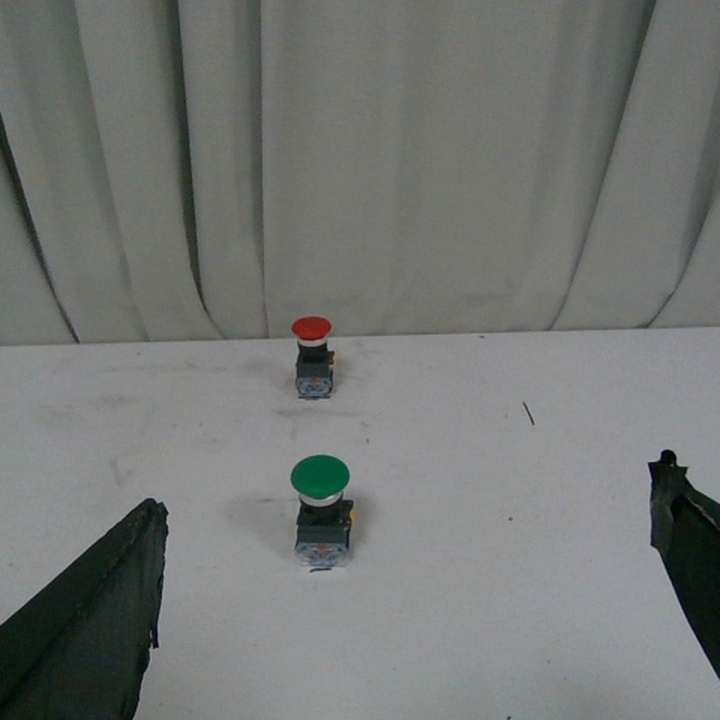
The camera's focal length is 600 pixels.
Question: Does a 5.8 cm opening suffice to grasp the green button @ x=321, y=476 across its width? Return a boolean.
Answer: True

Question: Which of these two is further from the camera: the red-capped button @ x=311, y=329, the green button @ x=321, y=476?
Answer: red-capped button

